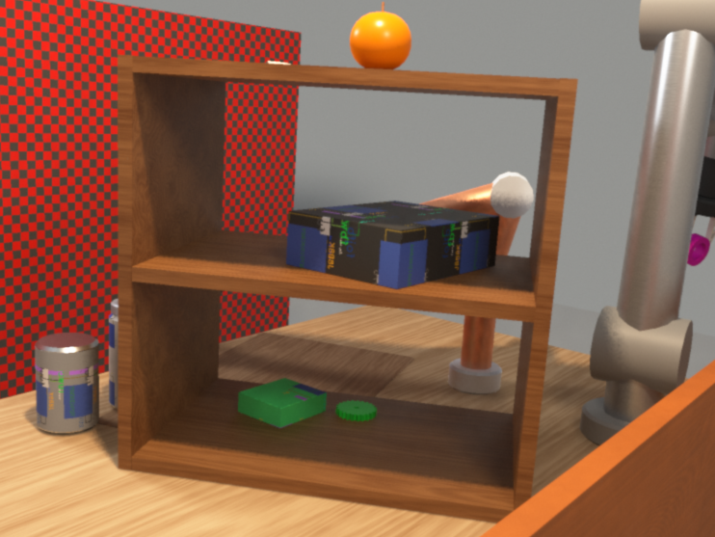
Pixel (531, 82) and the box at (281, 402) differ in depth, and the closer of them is pixel (531, 82).
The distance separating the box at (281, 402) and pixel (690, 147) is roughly 593 mm.
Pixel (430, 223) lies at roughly 882 mm from the camera.
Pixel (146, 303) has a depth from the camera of 912 mm.
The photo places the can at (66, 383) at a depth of 977 mm.
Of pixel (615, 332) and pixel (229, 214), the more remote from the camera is pixel (229, 214).
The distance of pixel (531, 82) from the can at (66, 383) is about 633 mm.
